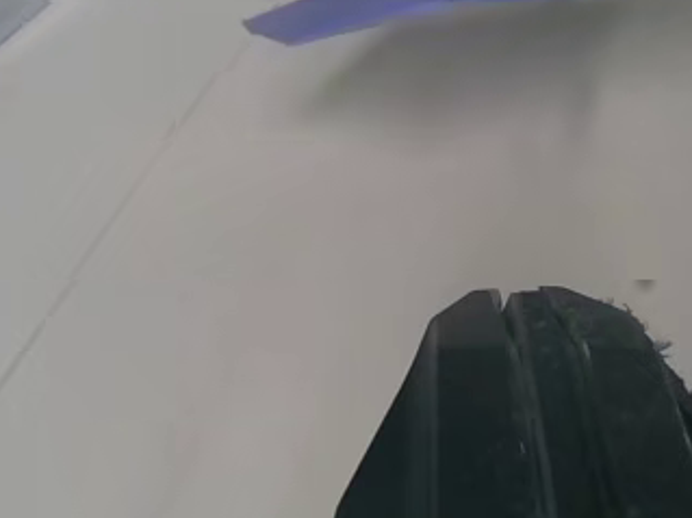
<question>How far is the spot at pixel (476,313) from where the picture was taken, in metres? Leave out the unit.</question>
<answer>0.083</answer>
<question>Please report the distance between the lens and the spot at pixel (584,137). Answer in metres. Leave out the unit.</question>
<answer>0.325</answer>
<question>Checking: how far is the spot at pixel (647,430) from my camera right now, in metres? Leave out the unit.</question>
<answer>0.064</answer>
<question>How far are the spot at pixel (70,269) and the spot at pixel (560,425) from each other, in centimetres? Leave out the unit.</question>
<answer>32.0</answer>
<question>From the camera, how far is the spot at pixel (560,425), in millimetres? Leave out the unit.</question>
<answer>64</answer>
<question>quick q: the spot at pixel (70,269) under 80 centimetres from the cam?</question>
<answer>Yes</answer>
